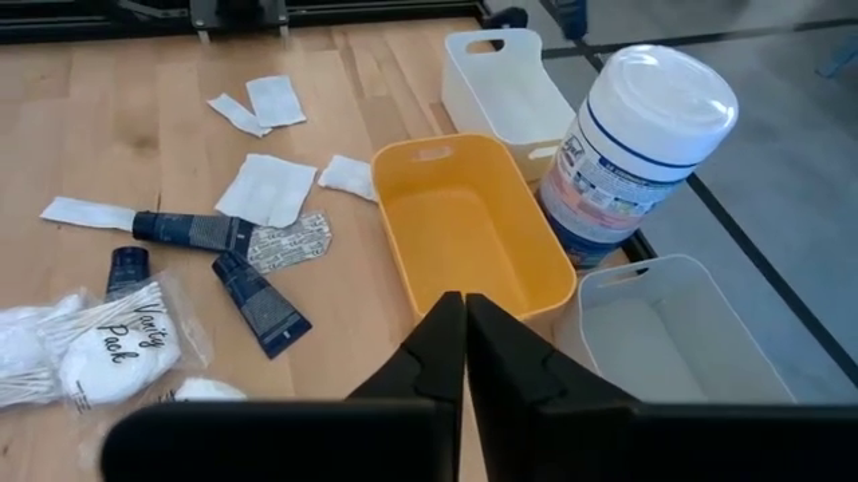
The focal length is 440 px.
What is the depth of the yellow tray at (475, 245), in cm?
44.9
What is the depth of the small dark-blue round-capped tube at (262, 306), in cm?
40.9
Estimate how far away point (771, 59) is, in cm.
246.2
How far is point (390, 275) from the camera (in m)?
0.445
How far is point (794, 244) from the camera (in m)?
1.714
